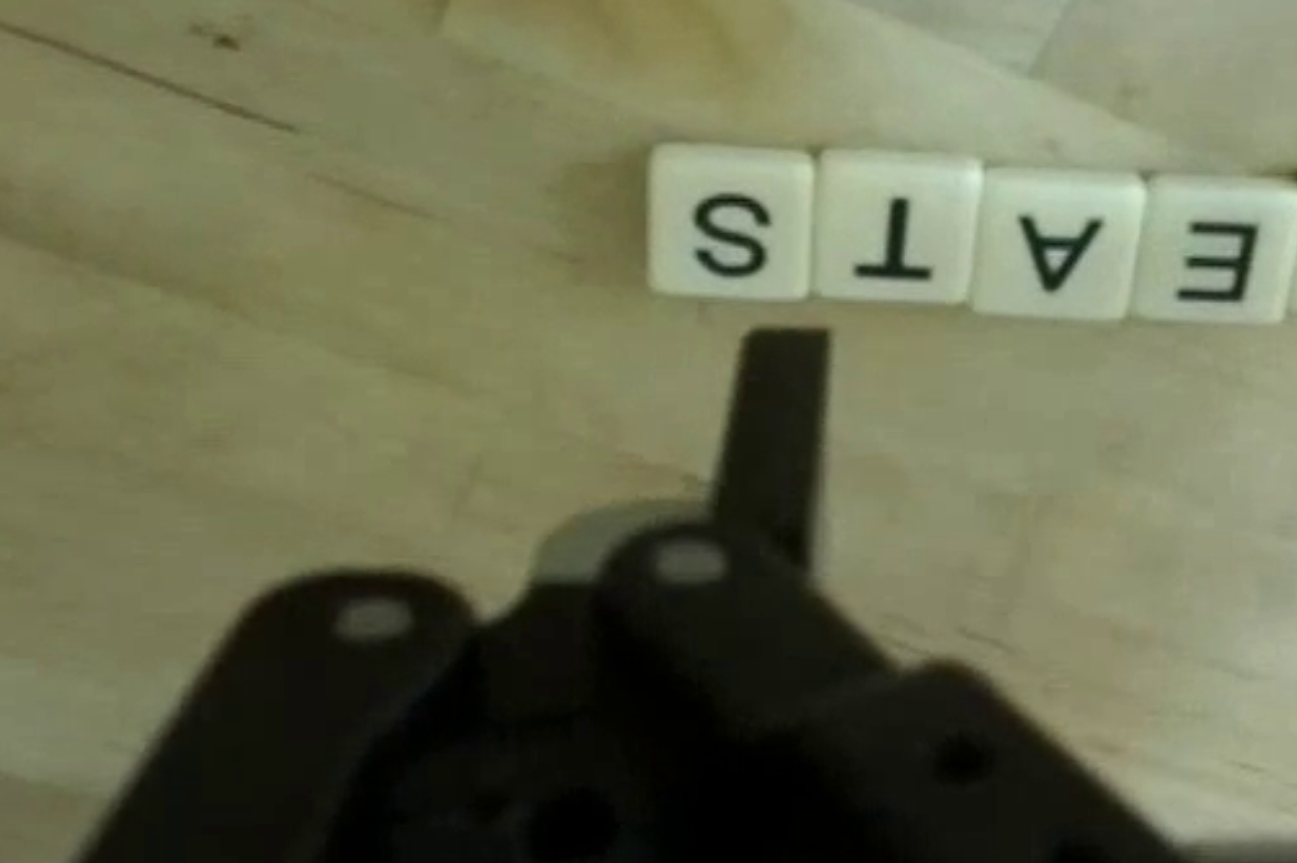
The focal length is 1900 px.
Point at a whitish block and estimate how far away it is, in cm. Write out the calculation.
Position in the image: (729, 195)
Edge pixels: (649, 223), (812, 223)
Size in pixels = 812 - 649 = 163 px
Actual size ~ 1.9 cm
Depth = focal length * actual size / size in pixels = 1900 * 1.9 / 163 = 22.1 cm
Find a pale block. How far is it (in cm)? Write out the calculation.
Position in the image: (1063, 220)
Edge pixels: (981, 239), (1138, 250)
Size in pixels = sqrt((1138 - 981)**2 + (250 - 239)**2) = 157 px
Actual size ~ 1.8 cm
Depth = focal length * actual size / size in pixels = 1900 * 1.8 / 157 = 21.8 cm
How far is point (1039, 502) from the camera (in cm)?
24.5
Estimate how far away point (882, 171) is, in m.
0.213
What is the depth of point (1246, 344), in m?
0.231
